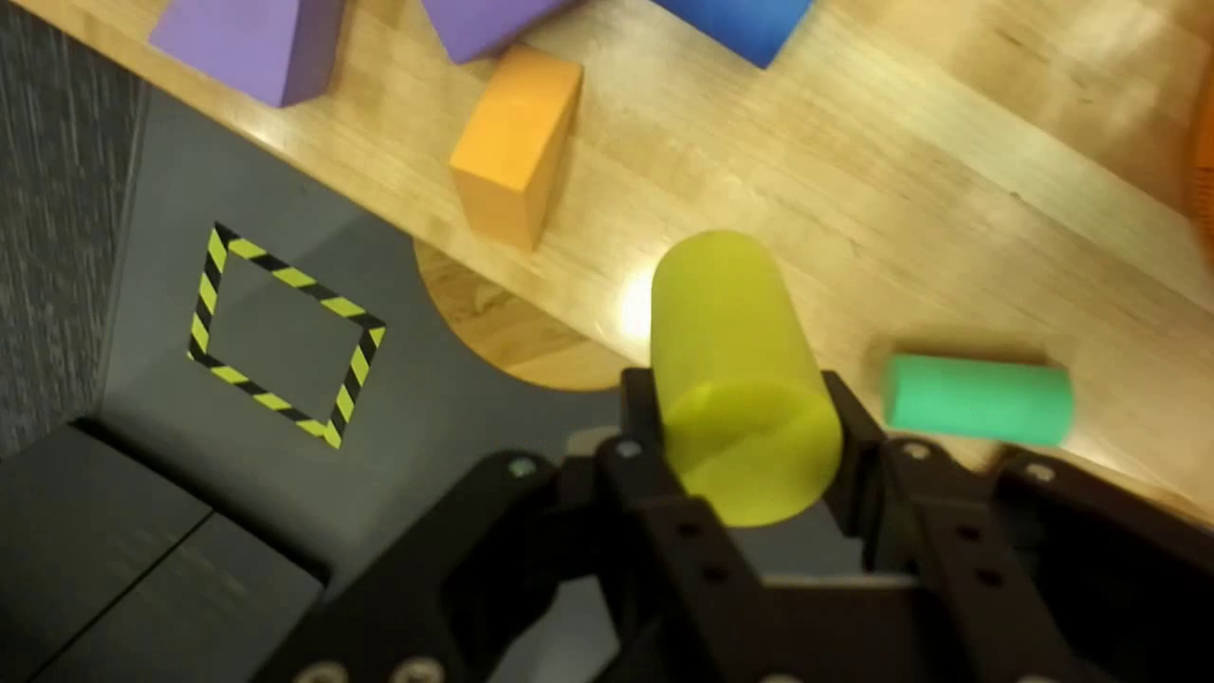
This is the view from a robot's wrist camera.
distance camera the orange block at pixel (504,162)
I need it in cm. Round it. About 30 cm.
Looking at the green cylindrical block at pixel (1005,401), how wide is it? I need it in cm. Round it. Something like 4 cm.
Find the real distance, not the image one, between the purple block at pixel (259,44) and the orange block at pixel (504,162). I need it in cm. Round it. Somewhere around 13 cm.
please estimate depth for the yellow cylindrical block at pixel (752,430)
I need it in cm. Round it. Approximately 14 cm.
